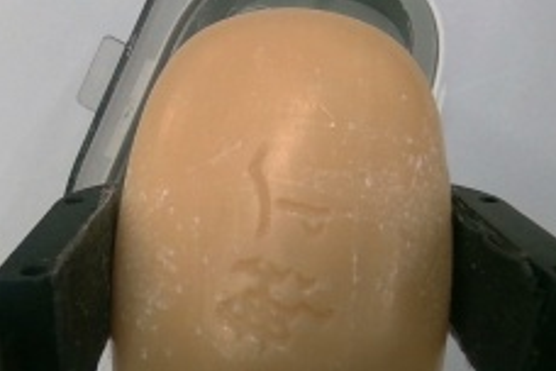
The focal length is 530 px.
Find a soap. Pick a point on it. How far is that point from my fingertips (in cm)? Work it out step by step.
Where the fingertips would meet: at (265, 211), depth ≈ 10.8 cm
Soap: at (281, 267), depth ≈ 7.8 cm
Ahead = object depth - fingertip depth = 7.8 - 10.8 = -3.0 cm
Right of the fingertips ≈ 0.1 cm
Down from the fingertips ≈ 0.9 cm
Straight-line distance = √(ahead² + right² + down²) = √((-3.0)² + 0.1² + 0.9²) = 3.1 cm
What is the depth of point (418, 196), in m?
0.09
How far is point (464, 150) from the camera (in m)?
0.19
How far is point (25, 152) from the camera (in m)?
0.21
